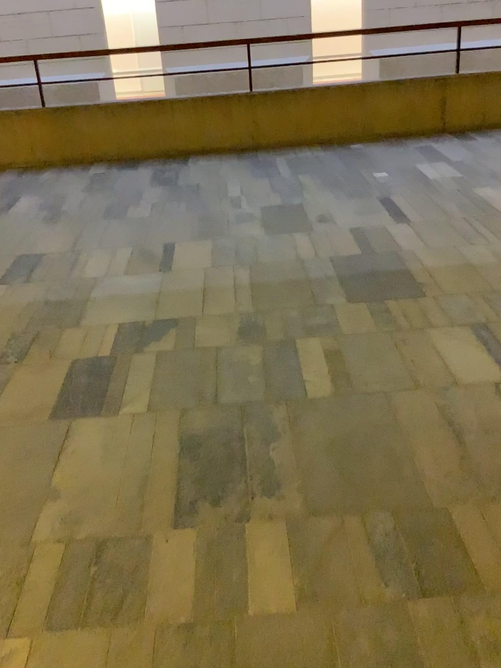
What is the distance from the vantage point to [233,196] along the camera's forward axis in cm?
489

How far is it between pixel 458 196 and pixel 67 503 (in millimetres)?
3389

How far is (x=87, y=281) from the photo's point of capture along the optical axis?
364cm

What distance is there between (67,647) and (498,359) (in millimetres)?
1775

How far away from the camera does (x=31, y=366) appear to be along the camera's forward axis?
284cm

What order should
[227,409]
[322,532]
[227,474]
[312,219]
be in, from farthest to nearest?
[312,219] → [227,409] → [227,474] → [322,532]

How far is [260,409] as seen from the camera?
245 cm

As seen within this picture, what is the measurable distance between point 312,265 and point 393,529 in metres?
1.94

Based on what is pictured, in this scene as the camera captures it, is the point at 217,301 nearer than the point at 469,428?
No

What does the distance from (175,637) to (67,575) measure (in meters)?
0.36

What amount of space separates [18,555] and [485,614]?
3.89 feet

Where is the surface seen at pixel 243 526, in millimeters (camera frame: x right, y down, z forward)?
(-18, 524, 1926)

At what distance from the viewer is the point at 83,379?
272 centimetres

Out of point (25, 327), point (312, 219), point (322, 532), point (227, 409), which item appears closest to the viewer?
point (322, 532)

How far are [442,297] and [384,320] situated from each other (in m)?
0.35

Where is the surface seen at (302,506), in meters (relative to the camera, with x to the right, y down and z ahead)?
(0.15, 0.48, 1.98)

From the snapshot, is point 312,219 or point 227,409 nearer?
point 227,409

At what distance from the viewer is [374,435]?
2.26 metres

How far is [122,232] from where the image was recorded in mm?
4311

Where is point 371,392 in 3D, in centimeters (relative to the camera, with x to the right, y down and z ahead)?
(43, 21, 249)

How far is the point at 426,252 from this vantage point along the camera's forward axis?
3654mm

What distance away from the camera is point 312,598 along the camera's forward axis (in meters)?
1.70
